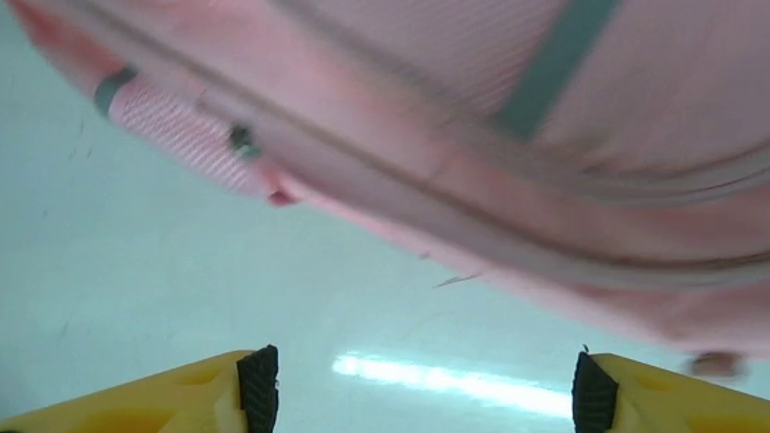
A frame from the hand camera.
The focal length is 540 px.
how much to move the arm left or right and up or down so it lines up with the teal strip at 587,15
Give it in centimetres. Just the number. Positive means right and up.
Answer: (+3.6, +5.3)
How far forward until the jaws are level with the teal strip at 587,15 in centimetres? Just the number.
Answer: 5.7
